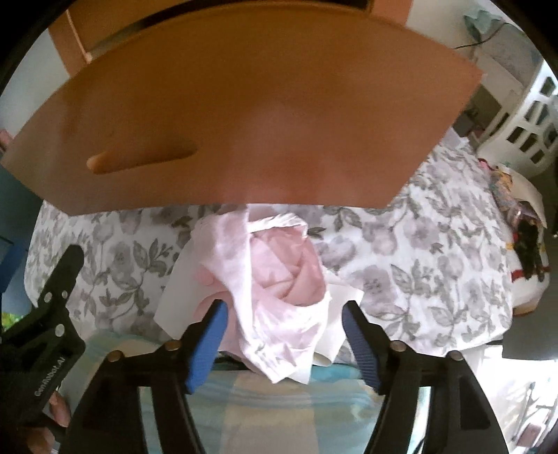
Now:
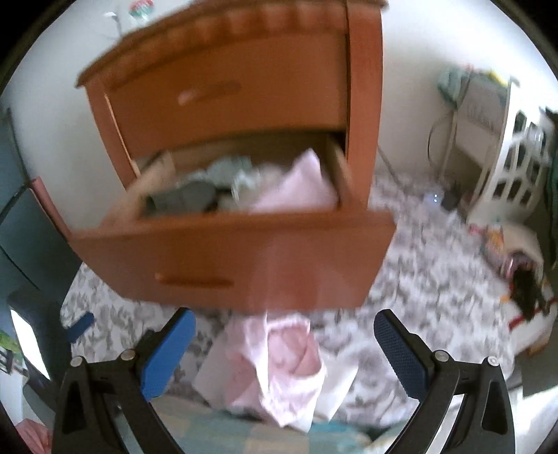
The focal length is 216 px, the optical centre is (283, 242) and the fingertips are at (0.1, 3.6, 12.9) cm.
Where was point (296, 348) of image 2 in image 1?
[288, 259]
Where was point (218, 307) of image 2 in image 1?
[182, 205]
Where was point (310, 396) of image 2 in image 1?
[312, 334]
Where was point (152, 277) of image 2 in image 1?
[85, 168]
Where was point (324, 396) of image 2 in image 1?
[324, 329]
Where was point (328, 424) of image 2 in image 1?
[330, 367]
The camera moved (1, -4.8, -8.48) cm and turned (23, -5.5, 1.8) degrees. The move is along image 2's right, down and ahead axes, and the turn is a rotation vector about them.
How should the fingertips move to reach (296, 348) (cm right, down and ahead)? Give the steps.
Match in image 1: (288, 259)
Lens distortion: small
Without the rotation = (288, 259) rotated by (-23, 5.5, -1.8) degrees = (313, 354)
Parallax in x = 313 - 296 = 17 px
Pixels from centre = 313 - 283 = 30 px
Depth = (focal length * move right - pixels from centre * move ahead) / parallax = (216 * 1 - 30 * (-8.48)) / 17 = (216 - (-254.4)) / 17 = 470.4 / 17 = 27.7 cm
Right of the camera ~ 1.9 cm
Down from the camera ~ 14.9 cm
Offset = (right, down, depth) - fingertips = (1.9, 14.9, 27.7) - (0.1, 3.6, 12.9) = (1.8, 11.3, 14.8) cm
Between the fingers? no
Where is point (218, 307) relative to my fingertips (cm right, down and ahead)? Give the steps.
Match in image 1: (182, 205)
Lens distortion: too large to triangulate
Depth by eye ~ 26.5 cm
Right of the camera ~ -8.5 cm
Down from the camera ~ 8.6 cm
Offset = (right, down, depth) - fingertips = (-8.5, 8.6, 26.5) - (0.1, 3.6, 12.9) = (-8.6, 5.0, 13.6) cm
Between the fingers? no
